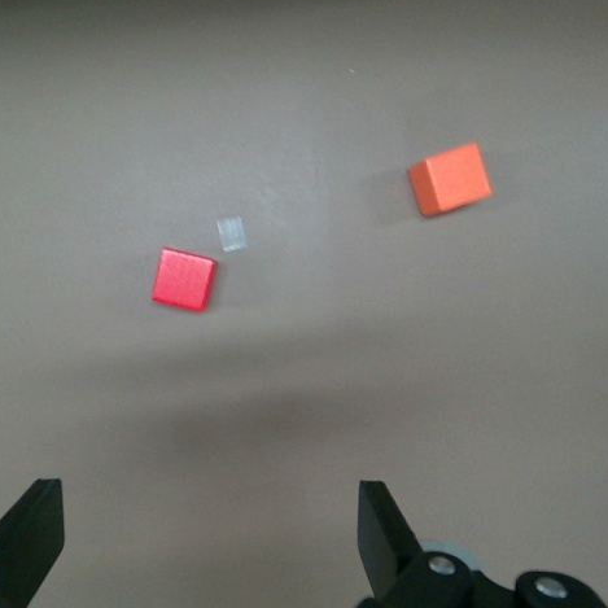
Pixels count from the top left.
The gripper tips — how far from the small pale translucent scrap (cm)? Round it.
36 cm.
